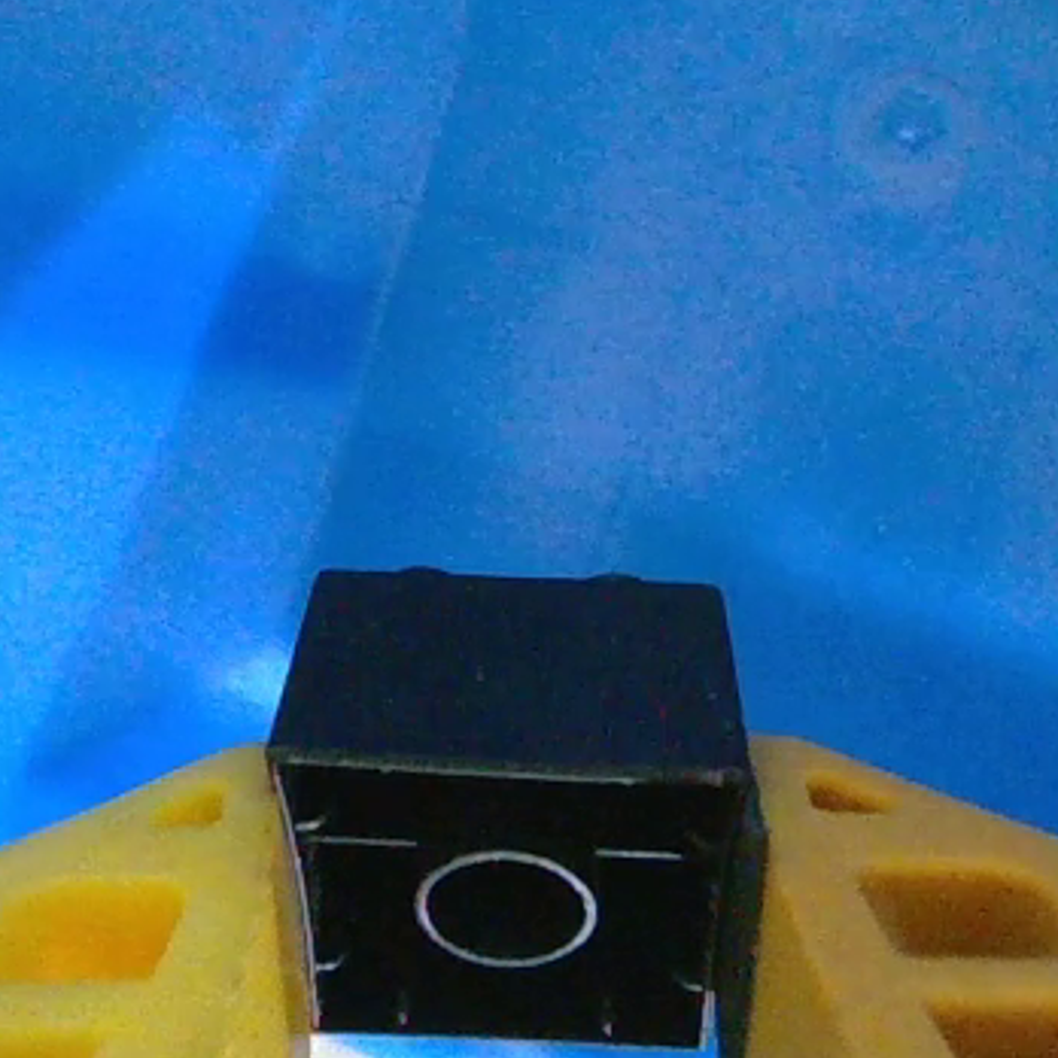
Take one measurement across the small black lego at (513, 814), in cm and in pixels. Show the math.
True size ≈ 3.2 cm
Edges: (279, 793), (761, 837)
Size in the image = √((761 - 279)² + (837 - 793)²) = 484 px
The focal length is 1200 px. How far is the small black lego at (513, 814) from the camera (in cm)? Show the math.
Depth = focal length · true size / size in the image = 1200 · 3.2 / 484 = 7.9 cm
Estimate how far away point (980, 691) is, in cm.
14.5
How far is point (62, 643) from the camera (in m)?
0.12
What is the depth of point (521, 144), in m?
0.17
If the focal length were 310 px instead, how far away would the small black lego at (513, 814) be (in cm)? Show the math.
Depth = focal length · true size / size in the image = 310 · 3.2 / 484 = 2.0 cm
